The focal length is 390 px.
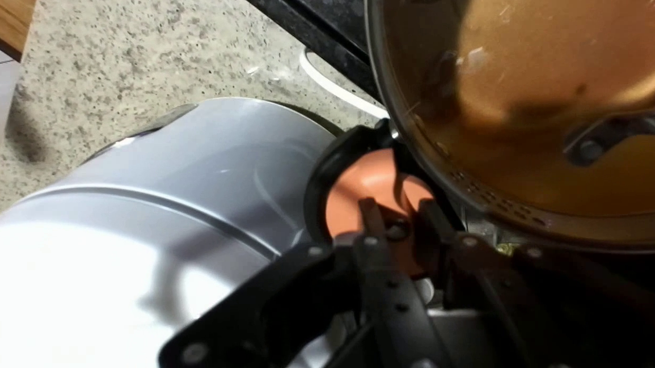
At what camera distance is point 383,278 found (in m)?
0.100

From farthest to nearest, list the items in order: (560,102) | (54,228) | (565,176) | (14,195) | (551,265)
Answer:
(14,195), (560,102), (565,176), (54,228), (551,265)

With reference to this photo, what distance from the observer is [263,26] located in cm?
33.9

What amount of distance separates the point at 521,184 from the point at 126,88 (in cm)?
37.1

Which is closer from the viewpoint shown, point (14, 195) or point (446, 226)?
point (446, 226)

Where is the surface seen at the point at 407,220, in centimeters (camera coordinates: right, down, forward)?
(3.5, 1.6, 16.7)

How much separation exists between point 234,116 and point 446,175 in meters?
0.187

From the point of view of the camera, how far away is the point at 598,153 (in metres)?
0.137

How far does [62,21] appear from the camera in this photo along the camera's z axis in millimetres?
370

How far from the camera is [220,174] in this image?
0.736 feet

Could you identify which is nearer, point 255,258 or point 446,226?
point 446,226

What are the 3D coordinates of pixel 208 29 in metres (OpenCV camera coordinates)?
(-0.108, -0.139, 0.349)

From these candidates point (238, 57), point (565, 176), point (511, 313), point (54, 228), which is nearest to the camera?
point (511, 313)

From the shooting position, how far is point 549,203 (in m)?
0.193

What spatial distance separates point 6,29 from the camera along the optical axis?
1329 mm

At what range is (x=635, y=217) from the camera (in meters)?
0.186

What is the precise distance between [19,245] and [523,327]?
19.8 centimetres

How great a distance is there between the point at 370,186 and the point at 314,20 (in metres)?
0.175

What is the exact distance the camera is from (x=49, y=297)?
0.163 metres

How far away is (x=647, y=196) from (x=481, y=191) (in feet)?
0.270

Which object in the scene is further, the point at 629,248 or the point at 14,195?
the point at 14,195

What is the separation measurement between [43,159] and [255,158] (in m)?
0.348

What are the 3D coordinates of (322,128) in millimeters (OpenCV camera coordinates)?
(-4, -48, 332)
